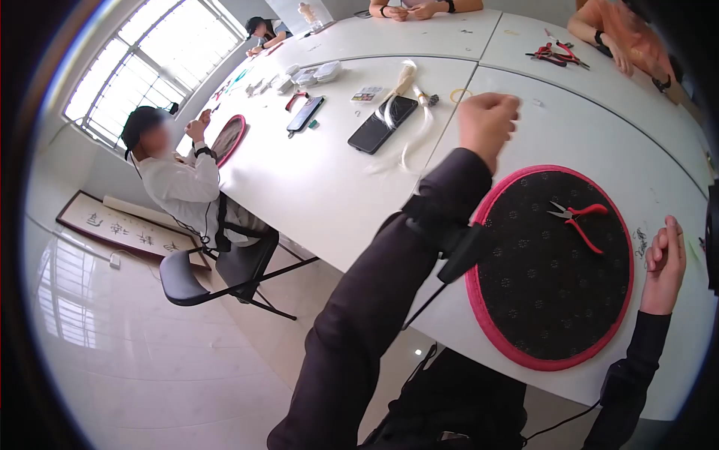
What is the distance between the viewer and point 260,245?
3.136 ft

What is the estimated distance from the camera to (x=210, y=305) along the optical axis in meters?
1.342

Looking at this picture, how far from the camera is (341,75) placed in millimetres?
590

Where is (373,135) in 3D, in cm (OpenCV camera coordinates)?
(-0.3, -20.4, 43.3)

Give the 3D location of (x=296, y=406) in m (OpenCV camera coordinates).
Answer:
(-0.071, 0.152, 0.157)

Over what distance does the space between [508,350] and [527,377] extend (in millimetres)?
53

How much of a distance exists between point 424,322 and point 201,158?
773mm

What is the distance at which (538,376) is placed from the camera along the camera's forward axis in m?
0.200

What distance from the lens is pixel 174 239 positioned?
1.738m

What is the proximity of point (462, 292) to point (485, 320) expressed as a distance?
0.051 m

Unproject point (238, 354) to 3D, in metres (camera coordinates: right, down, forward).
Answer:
(-0.853, 0.738, 1.115)

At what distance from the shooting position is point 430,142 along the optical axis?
38.3cm

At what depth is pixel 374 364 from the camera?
207 millimetres

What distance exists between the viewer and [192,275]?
0.807 m

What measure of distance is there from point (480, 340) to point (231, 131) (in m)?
1.071

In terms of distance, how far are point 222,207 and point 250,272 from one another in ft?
1.119

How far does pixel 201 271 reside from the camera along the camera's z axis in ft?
5.464

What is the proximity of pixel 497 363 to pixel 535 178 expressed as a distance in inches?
10.77
